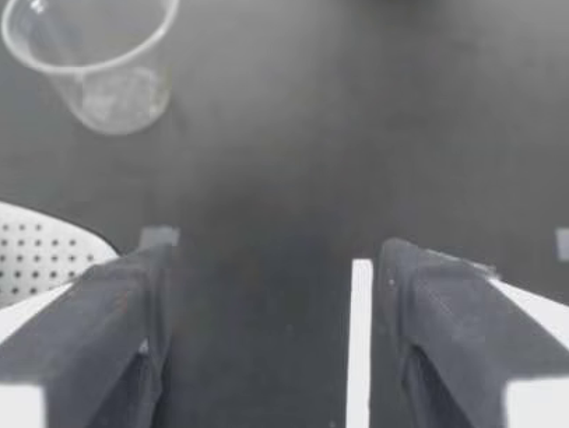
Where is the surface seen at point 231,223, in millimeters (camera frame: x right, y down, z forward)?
(-28, 5, 469)

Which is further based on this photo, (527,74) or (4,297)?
(527,74)

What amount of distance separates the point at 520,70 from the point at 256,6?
16.6cm

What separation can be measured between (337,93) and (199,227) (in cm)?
11.4

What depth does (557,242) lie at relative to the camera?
1.452 ft

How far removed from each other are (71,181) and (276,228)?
120 mm

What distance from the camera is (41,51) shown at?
0.482m

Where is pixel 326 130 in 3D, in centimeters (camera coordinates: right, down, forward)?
(2.3, -4.6, 49.7)

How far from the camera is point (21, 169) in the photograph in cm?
50.3

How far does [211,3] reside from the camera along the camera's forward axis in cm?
56.2

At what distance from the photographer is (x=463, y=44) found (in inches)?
20.52

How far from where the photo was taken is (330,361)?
420 millimetres

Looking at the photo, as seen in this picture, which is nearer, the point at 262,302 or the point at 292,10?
the point at 262,302

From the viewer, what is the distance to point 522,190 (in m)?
0.461

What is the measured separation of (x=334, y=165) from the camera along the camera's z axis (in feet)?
1.583

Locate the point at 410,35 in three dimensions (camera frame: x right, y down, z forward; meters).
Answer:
(0.075, -0.106, 0.529)

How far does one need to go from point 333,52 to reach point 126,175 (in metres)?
0.142

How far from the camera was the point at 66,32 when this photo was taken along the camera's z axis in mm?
502

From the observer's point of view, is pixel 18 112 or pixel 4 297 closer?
pixel 4 297

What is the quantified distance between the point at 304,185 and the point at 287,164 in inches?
0.67

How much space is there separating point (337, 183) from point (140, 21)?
15.0cm
